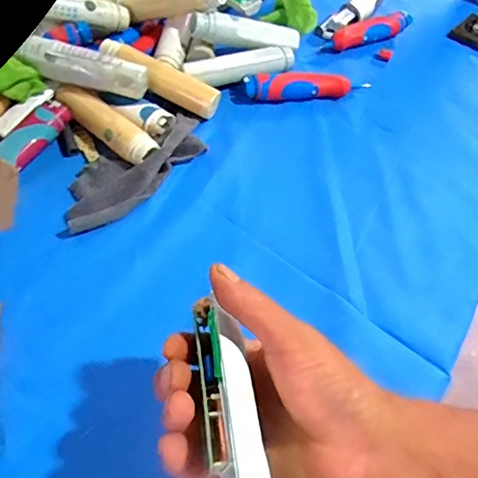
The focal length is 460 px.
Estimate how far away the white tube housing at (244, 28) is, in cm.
55.4
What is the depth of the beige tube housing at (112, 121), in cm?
47.8
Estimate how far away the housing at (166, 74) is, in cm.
50.6
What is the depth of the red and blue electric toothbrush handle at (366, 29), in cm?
61.3
